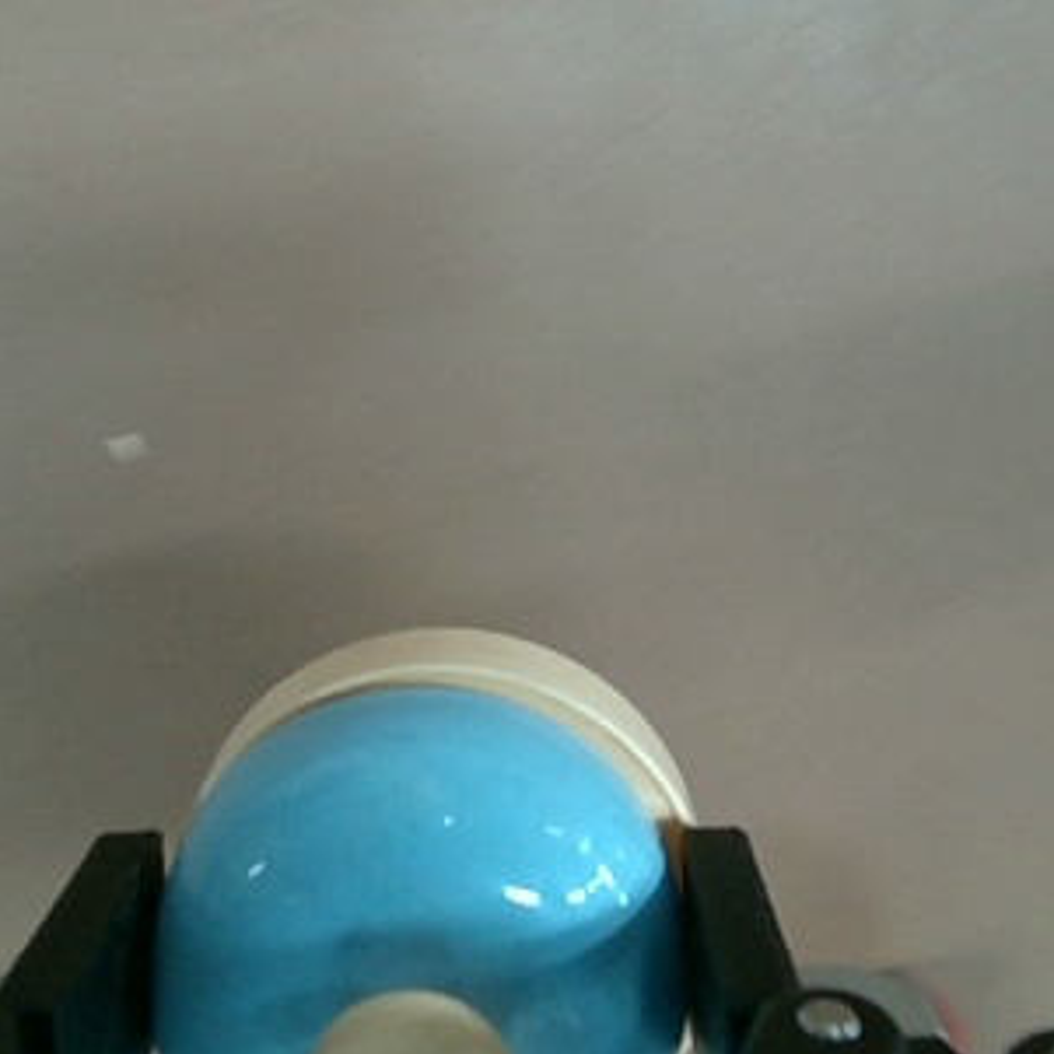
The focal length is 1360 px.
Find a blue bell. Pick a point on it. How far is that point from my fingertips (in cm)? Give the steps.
Where the fingertips would meet: at (419, 887), depth ≈ 16.4 cm
Blue bell: at (414, 968), depth ≈ 12.5 cm
Forward = object depth - fingertip depth = 12.5 - 16.4 = -3.9 cm
Right of the fingertips ≈ 0.2 cm
Down from the fingertips ≈ -0.6 cm
Straight-line distance = √(forward² + right² + down²) = √((-3.9)² + 0.2² + (-0.6)²) = 4.0 cm
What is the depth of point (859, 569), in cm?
29.1
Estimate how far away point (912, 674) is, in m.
0.296
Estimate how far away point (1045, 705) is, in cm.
29.9
